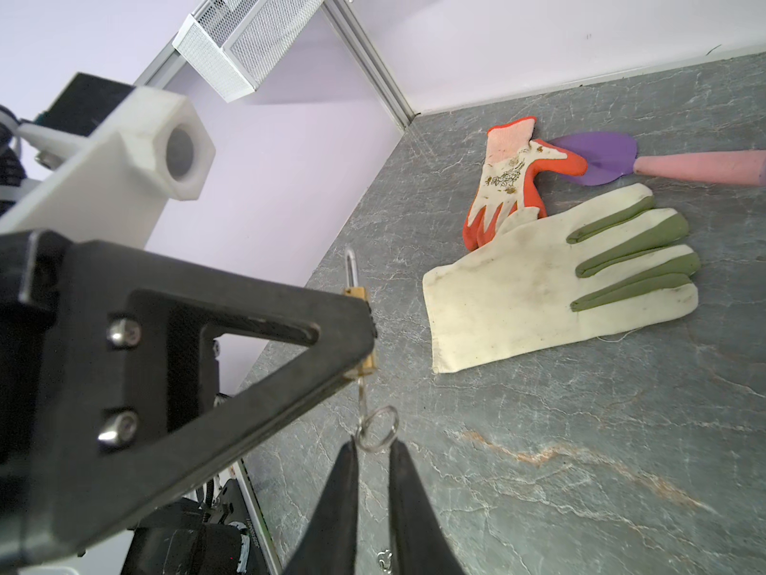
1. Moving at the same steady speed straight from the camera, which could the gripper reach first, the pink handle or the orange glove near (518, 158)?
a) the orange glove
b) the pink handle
b)
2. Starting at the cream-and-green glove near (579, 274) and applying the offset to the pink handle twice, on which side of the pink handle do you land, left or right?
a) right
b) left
a)
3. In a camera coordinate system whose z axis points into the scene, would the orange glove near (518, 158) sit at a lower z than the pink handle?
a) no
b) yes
a)
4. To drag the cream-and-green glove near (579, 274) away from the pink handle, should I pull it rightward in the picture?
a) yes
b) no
b)
